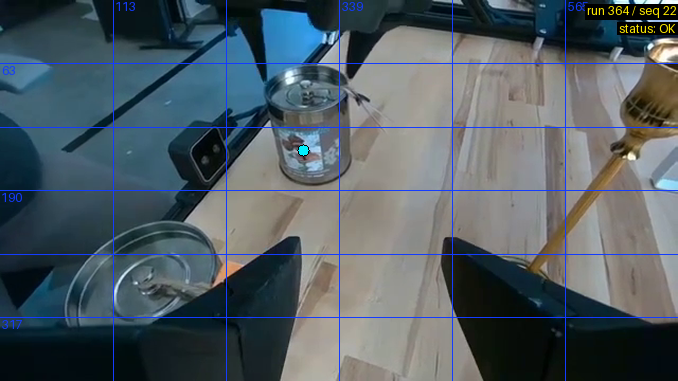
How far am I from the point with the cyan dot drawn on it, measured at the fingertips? ~0.218 m
